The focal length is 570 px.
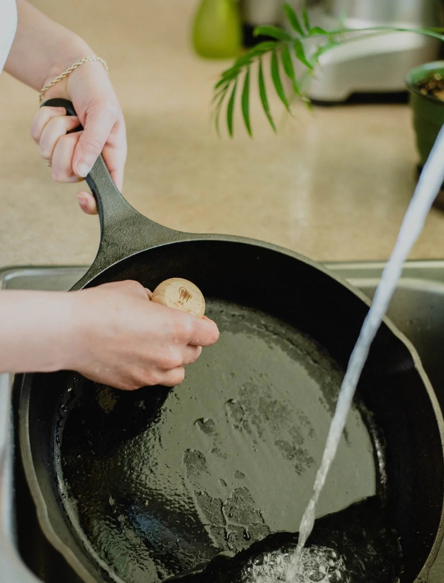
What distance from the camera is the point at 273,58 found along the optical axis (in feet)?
2.66

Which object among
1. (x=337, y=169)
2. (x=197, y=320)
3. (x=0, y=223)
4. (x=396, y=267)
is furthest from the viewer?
(x=337, y=169)

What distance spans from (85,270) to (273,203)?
356 mm

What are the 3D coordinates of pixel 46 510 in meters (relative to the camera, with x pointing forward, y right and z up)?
(0.39, -0.12, -0.15)

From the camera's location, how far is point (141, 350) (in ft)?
1.49

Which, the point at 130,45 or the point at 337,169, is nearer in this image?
the point at 337,169

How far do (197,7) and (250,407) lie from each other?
1.12m

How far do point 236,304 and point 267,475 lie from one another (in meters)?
0.21

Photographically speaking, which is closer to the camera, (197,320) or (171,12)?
(197,320)

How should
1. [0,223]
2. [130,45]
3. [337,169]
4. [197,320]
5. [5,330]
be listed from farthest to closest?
[130,45], [337,169], [0,223], [197,320], [5,330]

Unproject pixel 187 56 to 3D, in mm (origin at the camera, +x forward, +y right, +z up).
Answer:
(1298, -79, 534)

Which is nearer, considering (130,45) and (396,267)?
(396,267)

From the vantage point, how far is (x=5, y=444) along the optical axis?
0.50m

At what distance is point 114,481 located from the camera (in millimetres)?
526

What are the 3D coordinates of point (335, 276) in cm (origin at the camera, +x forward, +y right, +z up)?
(60, 12, 2)

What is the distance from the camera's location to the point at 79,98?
24.3 inches

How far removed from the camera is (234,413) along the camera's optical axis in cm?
59

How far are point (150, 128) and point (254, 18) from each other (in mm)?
422

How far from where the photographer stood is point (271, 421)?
593 millimetres

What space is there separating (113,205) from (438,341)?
1.42 feet

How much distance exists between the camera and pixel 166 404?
1.94 ft

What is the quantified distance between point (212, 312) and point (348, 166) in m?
0.48

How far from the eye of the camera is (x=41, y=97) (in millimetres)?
667
